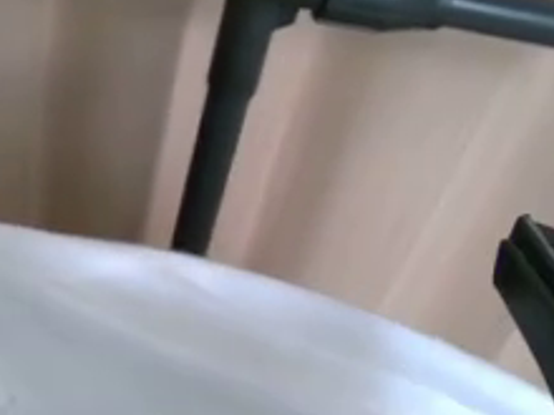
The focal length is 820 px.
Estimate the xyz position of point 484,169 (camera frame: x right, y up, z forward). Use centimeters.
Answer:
(17.0, 2.9, 72.4)

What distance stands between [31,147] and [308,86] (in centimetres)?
23.3

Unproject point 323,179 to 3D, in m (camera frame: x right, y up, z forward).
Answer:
(0.038, 0.022, 0.732)

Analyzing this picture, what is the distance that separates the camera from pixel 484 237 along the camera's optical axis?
0.774m

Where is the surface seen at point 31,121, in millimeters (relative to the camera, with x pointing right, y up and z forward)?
(-200, 70, 657)

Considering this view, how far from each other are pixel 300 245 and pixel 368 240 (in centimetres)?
6.2

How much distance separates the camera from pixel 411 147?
0.705 m

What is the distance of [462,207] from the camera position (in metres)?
0.751

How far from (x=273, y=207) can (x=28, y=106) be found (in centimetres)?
23.6

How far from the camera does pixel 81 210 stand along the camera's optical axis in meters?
0.718

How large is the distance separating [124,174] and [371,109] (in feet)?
0.683

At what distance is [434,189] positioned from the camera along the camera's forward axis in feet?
2.405

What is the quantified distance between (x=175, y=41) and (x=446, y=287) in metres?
0.375

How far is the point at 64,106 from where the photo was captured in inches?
25.61

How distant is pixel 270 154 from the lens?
0.715m

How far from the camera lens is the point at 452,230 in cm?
76.9

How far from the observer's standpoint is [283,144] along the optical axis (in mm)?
708
